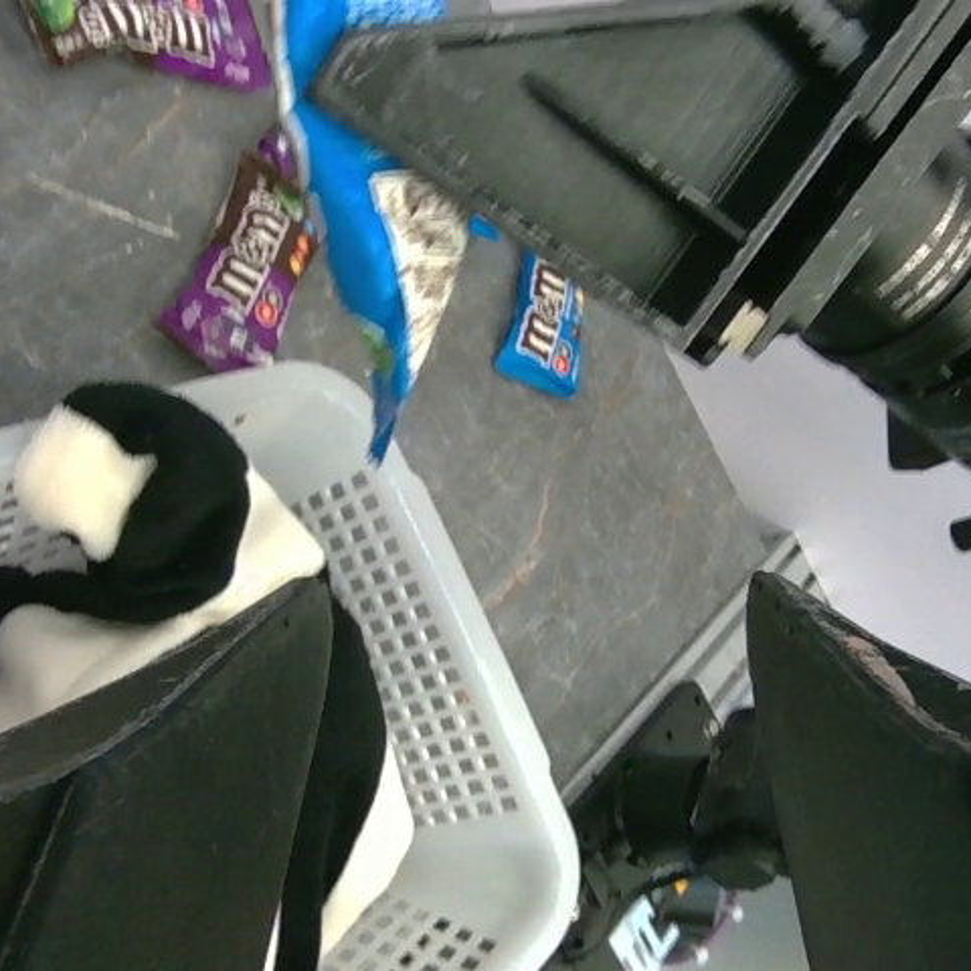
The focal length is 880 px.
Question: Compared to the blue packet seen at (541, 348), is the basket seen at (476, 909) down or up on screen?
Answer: Down

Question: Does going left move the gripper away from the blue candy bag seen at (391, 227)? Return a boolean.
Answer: False

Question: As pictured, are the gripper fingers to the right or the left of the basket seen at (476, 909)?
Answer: Right

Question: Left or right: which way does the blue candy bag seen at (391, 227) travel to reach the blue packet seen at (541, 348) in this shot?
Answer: Right

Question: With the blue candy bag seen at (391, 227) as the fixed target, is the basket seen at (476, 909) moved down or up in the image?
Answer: Up

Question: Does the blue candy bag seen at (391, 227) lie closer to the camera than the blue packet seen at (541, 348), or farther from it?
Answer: Closer

